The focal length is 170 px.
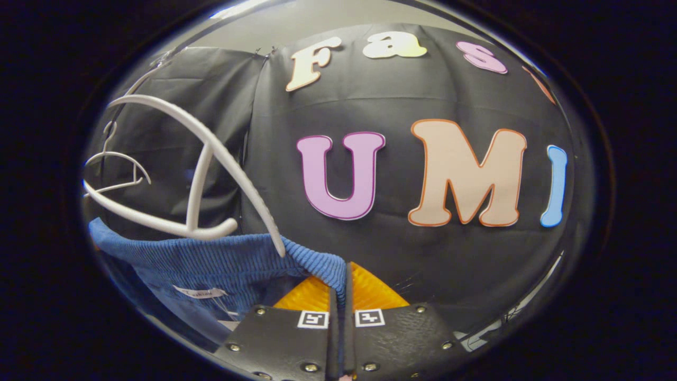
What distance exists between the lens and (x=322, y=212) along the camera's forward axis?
1.829 ft

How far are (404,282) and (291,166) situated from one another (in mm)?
605

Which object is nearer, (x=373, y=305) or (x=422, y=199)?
(x=373, y=305)

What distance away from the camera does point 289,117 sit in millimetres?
561

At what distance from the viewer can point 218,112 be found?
0.525 m

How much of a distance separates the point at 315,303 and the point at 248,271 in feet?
0.288

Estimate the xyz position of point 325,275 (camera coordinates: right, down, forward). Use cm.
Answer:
(-1.0, 6.3, 10.3)

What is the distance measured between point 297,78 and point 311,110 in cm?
24.2

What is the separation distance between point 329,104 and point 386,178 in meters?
0.329

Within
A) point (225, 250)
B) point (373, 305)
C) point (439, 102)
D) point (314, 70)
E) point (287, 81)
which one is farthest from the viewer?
point (287, 81)

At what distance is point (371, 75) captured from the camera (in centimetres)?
39.9

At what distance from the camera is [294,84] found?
537 millimetres

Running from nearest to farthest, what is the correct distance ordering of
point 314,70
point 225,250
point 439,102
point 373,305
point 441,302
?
1. point 373,305
2. point 225,250
3. point 439,102
4. point 441,302
5. point 314,70

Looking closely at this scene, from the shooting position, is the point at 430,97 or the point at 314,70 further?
the point at 314,70

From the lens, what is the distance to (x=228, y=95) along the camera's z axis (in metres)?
0.538

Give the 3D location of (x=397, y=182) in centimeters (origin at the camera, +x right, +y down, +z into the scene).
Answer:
(15.4, -3.7, 42.6)

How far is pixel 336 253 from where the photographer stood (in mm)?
554

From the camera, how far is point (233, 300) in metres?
0.111

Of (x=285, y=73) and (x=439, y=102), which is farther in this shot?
(x=285, y=73)

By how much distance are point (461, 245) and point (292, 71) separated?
1.000 meters

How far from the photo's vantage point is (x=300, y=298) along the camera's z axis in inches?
3.28

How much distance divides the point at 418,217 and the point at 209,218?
0.782 m

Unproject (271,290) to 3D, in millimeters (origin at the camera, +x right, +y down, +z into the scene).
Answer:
(-71, 113, 138)
